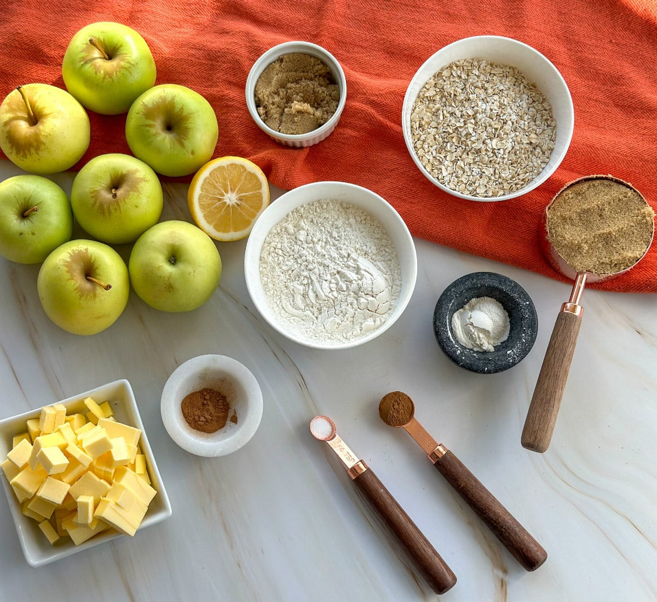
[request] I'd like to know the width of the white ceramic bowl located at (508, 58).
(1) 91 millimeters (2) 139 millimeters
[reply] (2)
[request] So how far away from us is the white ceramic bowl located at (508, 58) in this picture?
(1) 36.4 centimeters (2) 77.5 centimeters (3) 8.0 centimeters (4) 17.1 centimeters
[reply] (2)
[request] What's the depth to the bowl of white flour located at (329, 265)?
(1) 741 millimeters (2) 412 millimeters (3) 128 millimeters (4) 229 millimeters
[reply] (1)
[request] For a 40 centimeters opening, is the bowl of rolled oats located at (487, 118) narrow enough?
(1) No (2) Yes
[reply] (2)
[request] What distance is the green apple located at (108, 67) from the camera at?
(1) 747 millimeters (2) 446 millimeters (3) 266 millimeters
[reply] (1)
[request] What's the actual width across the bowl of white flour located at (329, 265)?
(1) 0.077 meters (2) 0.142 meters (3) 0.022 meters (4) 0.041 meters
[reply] (2)
